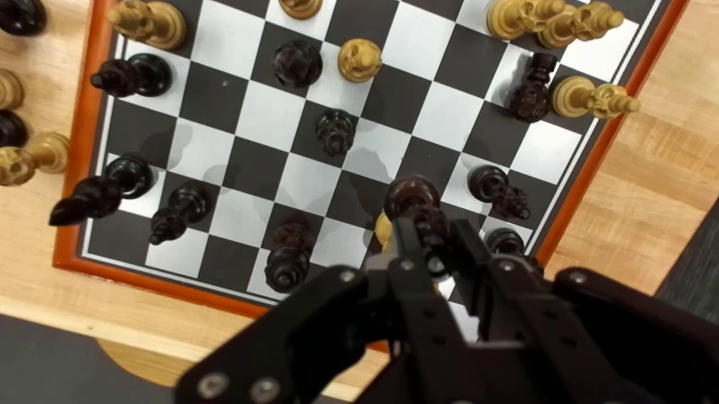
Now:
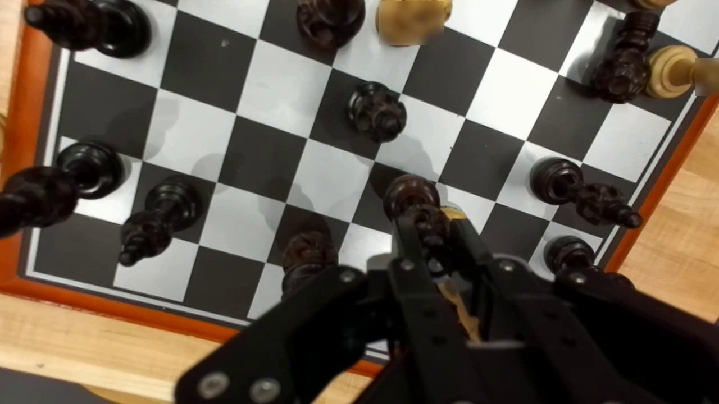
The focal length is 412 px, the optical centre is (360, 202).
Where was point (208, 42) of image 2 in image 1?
[213, 83]
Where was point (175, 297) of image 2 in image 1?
[192, 274]
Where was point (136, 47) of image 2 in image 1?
[161, 89]
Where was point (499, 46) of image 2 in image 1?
[434, 80]
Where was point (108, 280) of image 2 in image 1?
[141, 260]
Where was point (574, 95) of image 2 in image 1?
[498, 116]
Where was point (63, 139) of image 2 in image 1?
[109, 155]
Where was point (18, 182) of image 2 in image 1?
[83, 187]
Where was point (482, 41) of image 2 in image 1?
[421, 76]
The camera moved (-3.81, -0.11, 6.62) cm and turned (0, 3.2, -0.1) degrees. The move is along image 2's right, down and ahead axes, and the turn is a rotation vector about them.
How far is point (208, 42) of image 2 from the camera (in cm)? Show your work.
In image 1: (213, 83)
Lens distortion: small
Without the rotation = (213, 83) rotated by (0, -3.2, 0.1) degrees = (187, 80)
Shift in y = 80 - 42 = 38 px
Pixels from centre = 80 - 202 = -122 px
Depth = (focal length × move down - pixels from centre × move ahead) / shift = (412 × (-0.11) - (-122) × 6.62) / 38 = (-45.32 - (-807.64)) / 38 = 762.32 / 38 = 20.1 cm
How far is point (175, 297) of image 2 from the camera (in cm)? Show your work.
In image 1: (192, 274)
Lens distortion: small
Without the rotation = (192, 274) rotated by (0, -3.2, 0.1) degrees = (164, 275)
Shift in y = 275 - 297 = -22 px
Pixels from centre = 275 - 202 = 73 px
Depth = (focal length × move down - pixels from centre × move ahead) / shift = (412 × (-0.11) - 73 × 6.62) / (-22) = (-45.32 - 483.26) / (-22) = -528.58 / (-22) = 24.0 cm
